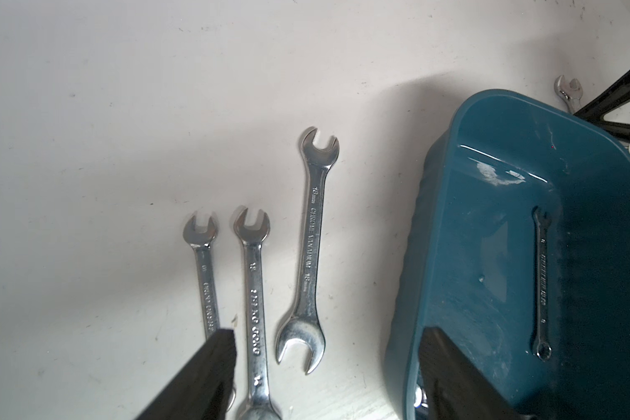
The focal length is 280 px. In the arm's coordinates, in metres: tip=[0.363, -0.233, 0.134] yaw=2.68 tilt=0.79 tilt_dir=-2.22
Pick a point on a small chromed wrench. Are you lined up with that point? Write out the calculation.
Small chromed wrench: pixel (302, 330)
Spot straight below the gripper: (300, 305)
Offset right in the image: about 0.001 m
Offset up in the image: about -0.016 m
Image right, in the arm's axes = (cos(yaw), sin(yaw)) = (cos(2.68), sin(2.68)) = (-0.895, 0.445)
Image up, in the arm's axes = (-sin(yaw), cos(yaw)) = (-0.445, -0.895)
Move = offset right * image right + offset up * image up = 0.001 * (-0.895, 0.445) + (-0.016) * (-0.445, -0.895) = (0.006, 0.015) m
New position = tip + move = (0.363, -0.233) + (0.006, 0.015) = (0.369, -0.218) m
Length of the move = sqrt(0.006^2 + 0.015^2) = 0.016 m
Lined up (within 0.02 m)? 0.016 < 0.02, so yes
